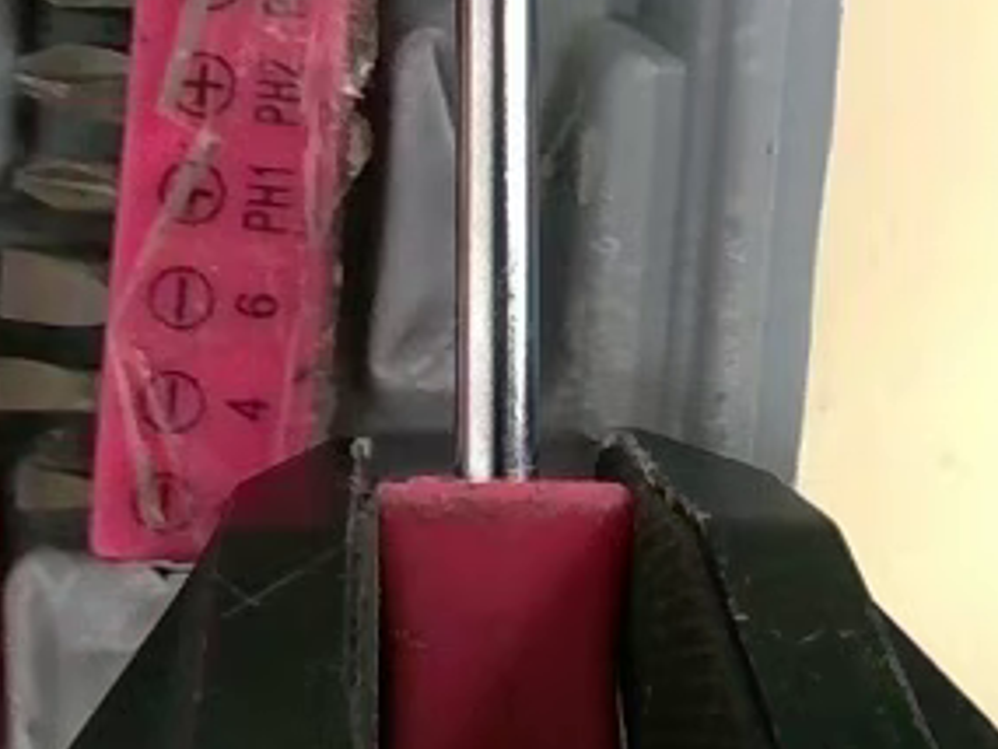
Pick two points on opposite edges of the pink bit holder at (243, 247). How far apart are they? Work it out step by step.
True size ≈ 1.7 cm
Edge pixels: (115, 236), (341, 257)
Size in pixels = √((341 - 115)² + (257 - 236)²) = 227 px
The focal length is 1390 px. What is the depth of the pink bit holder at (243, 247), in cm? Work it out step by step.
Depth = focal length · true size / size in pixels = 1390 · 1.7 / 227 = 10.4 cm
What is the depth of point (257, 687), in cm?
6.7
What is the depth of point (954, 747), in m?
0.06
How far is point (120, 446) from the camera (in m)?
0.10
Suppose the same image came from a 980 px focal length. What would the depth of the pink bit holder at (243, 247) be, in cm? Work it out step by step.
Depth = focal length · true size / size in pixels = 980 · 1.7 / 227 = 7.3 cm
